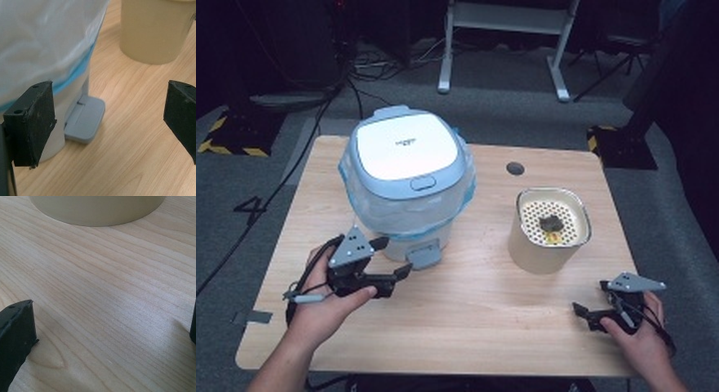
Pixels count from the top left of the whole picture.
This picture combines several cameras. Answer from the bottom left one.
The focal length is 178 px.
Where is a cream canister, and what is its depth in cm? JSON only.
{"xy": [96, 208], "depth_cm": 12.6}
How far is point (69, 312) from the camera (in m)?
0.106
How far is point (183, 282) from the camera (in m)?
0.116
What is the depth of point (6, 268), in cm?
12.1
